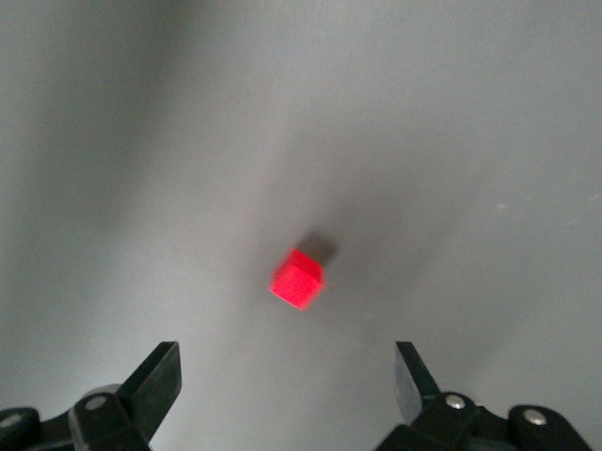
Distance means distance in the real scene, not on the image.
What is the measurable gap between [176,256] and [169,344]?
230mm

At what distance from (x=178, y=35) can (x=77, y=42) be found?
0.082 metres

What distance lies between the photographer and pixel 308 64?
0.967 feet

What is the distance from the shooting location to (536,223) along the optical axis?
0.347m

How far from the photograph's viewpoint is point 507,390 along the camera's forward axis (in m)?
0.430

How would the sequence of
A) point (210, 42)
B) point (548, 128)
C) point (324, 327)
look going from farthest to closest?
point (324, 327), point (548, 128), point (210, 42)

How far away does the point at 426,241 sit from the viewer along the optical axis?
13.98 inches

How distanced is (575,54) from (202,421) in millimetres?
541

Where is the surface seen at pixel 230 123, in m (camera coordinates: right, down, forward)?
(-0.063, -0.089, 0.313)

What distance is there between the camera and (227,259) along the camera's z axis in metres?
0.364

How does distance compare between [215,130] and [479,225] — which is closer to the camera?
[215,130]

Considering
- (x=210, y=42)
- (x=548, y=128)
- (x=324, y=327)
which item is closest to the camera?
(x=210, y=42)

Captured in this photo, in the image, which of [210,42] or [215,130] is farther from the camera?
[215,130]

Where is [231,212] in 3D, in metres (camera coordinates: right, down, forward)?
(-0.068, -0.013, 0.345)

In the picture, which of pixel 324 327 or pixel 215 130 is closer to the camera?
pixel 215 130

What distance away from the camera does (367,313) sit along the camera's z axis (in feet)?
1.274

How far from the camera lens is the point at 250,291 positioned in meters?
0.379

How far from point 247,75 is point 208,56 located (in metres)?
0.034

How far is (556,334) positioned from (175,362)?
41.8 cm

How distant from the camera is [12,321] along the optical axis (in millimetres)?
396

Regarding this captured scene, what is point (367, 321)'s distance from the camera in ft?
1.288

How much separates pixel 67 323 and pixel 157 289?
0.383 feet

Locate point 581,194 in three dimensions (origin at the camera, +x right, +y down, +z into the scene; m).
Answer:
(0.259, -0.030, 0.335)
